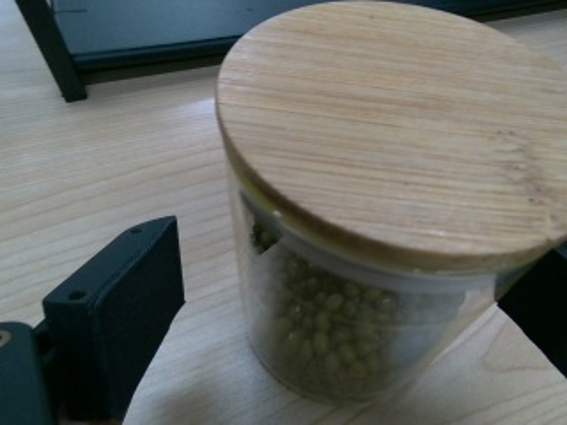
deeper of the point at (x=318, y=158) and the point at (x=197, y=404) = the point at (x=197, y=404)
deeper of the point at (x=257, y=309) and the point at (x=491, y=363) = the point at (x=491, y=363)
deeper of the point at (x=271, y=332) and the point at (x=238, y=87) = the point at (x=271, y=332)
